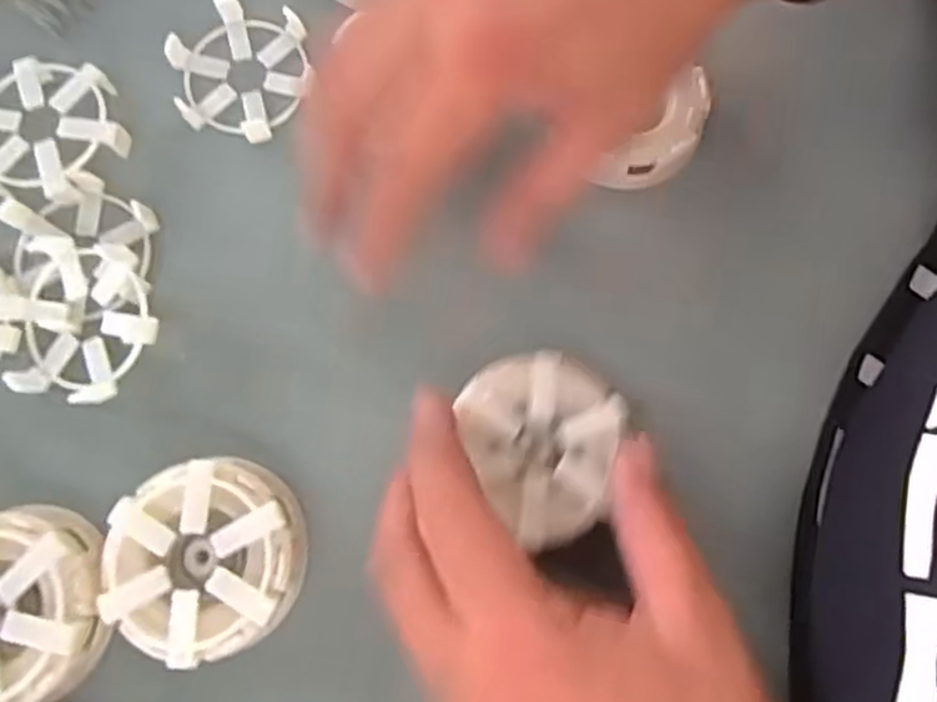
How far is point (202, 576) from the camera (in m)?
0.240
